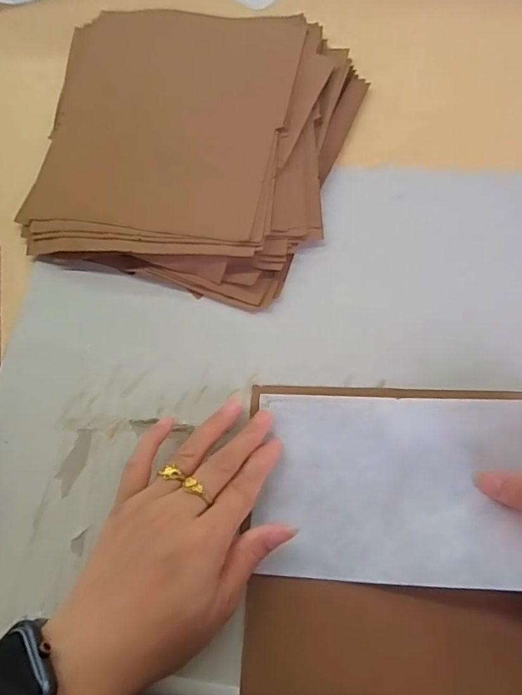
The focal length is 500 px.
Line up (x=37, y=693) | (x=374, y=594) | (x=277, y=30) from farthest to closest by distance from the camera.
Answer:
(x=277, y=30), (x=374, y=594), (x=37, y=693)

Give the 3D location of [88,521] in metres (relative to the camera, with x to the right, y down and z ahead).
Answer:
(-0.109, 0.110, 0.314)

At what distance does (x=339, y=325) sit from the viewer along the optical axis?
1.152ft

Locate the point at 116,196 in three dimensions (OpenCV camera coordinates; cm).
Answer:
(-10.9, -11.4, 37.6)

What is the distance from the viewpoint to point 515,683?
0.272 metres

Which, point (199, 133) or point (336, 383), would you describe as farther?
point (199, 133)

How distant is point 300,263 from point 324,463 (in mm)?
146

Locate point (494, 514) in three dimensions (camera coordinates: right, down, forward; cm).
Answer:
(13.2, 9.5, 28.0)

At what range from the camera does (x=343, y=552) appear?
293 mm

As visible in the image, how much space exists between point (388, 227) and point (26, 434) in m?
0.295

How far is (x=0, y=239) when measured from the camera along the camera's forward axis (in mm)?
394

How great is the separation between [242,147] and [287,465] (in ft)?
0.794

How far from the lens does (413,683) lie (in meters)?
0.277

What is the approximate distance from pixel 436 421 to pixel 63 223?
0.973 feet

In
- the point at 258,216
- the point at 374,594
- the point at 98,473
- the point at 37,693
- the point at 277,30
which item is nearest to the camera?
the point at 37,693

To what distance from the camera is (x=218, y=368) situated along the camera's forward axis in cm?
34.6

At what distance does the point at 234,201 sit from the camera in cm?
36.7

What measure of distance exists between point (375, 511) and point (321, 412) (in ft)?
0.228

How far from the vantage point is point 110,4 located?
460 millimetres

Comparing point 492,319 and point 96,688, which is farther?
point 492,319

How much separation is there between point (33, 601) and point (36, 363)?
0.505ft

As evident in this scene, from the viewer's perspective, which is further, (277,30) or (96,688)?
(277,30)

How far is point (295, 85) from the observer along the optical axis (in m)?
0.403
